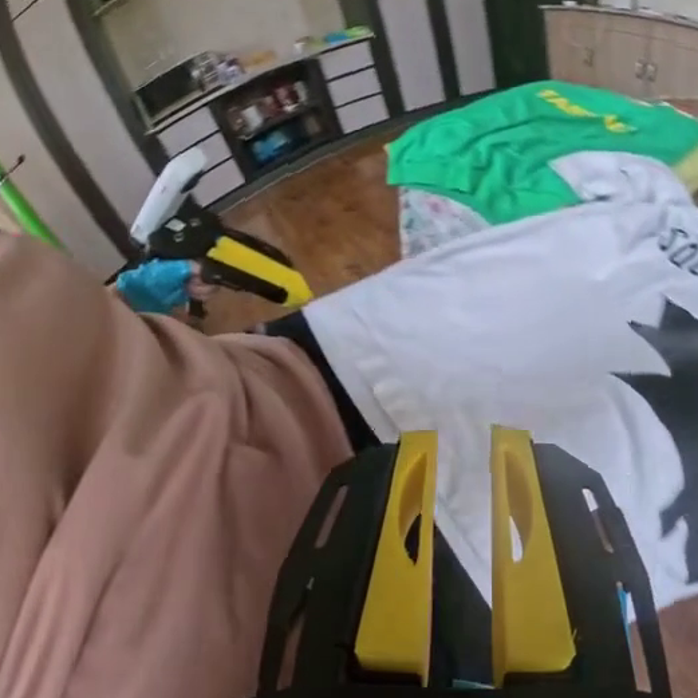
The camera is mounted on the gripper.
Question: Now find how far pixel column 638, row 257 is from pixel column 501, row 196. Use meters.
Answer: about 0.307 meters

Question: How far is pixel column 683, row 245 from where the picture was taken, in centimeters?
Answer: about 45.9 centimeters

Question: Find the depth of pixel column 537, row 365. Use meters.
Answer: about 0.342 meters

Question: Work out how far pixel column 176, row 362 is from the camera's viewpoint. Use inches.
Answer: about 10.7 inches

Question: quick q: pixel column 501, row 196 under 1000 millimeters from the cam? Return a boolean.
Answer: true

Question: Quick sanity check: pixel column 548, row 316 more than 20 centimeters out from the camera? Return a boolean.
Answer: true

